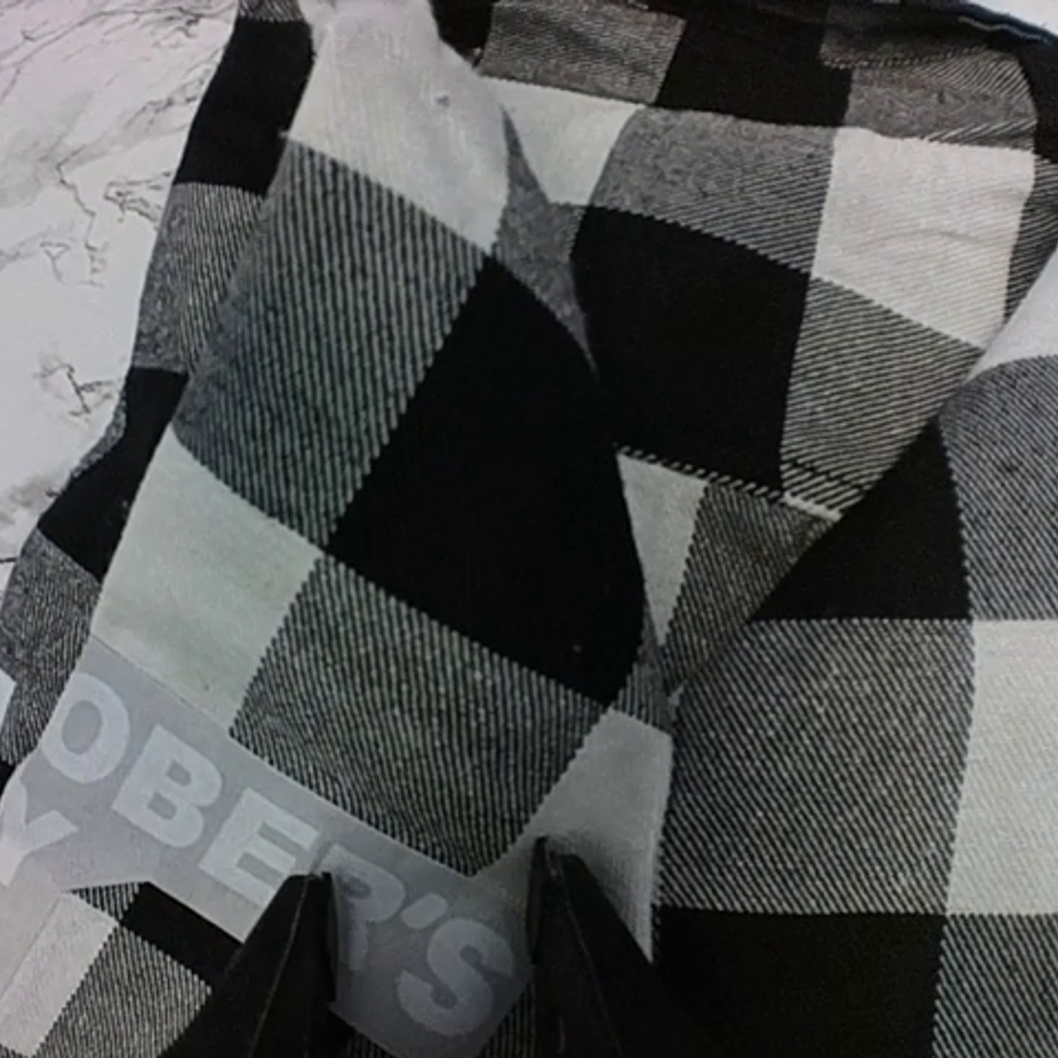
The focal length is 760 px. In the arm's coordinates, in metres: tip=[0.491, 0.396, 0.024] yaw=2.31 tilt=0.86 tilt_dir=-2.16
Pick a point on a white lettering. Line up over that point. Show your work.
White lettering: at (150, 783)
Going straight down, the gripper lands at: (427, 908)
Gap right in the image ~ -0.040 m
Gap up in the image ~ 0.016 m
Image right, in the arm's axes = (cos(yaw), sin(yaw)) = (cos(2.31), sin(2.31)) = (-0.674, 0.739)
Image up, in the arm's axes = (-sin(yaw), cos(yaw)) = (-0.739, -0.674)
Move = gap right * image right + gap up * image up = -0.040 * (-0.674, 0.739) + 0.016 * (-0.739, -0.674) = (0.015, -0.040) m
New position = tip + move = (0.491, 0.396) + (0.015, -0.040) = (0.506, 0.356) m
Distance to move = sqrt(0.015**2 + (-0.040)**2) = 0.043 m
Lined up before moving (within 0.02 m)? 0.043 >= 0.02, so no
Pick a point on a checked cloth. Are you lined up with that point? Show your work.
Checked cloth: at (616, 461)
Going straight down, the gripper lands at: (427, 908)
Gap right in the image ~ 0.030 m
Gap up in the image ~ 0.062 m
Image right, in the arm's axes = (cos(yaw), sin(yaw)) = (cos(2.31), sin(2.31)) = (-0.674, 0.739)
Image up, in the arm's axes = (-sin(yaw), cos(yaw)) = (-0.739, -0.674)
Move = gap right * image right + gap up * image up = 0.030 * (-0.674, 0.739) + 0.062 * (-0.739, -0.674) = (-0.066, -0.020) m
New position = tip + move = (0.491, 0.396) + (-0.066, -0.020) = (0.425, 0.376) m
Distance to move = sqrt((-0.066)**2 + (-0.020)**2) = 0.069 m
Lined up (within 0.02 m)? 0.069 >= 0.02, so no
